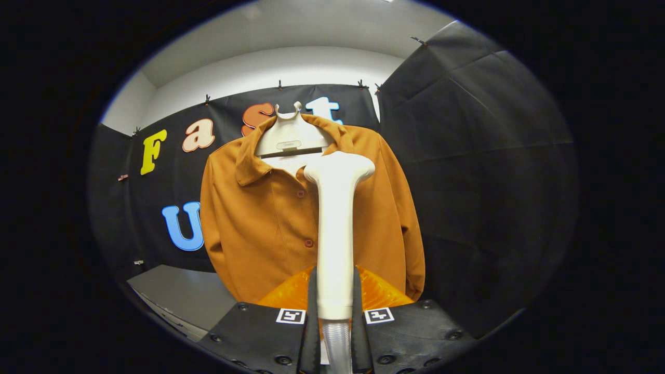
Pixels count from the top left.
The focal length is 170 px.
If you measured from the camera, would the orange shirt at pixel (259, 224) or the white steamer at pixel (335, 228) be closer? That would be the white steamer.
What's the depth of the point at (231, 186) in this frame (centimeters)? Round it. The depth is 28 centimeters.
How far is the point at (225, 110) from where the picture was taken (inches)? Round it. About 30 inches from the camera.
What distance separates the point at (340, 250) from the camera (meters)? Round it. Looks like 0.13 meters.
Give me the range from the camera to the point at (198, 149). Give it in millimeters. It's 707 millimeters away.
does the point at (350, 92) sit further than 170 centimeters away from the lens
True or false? false
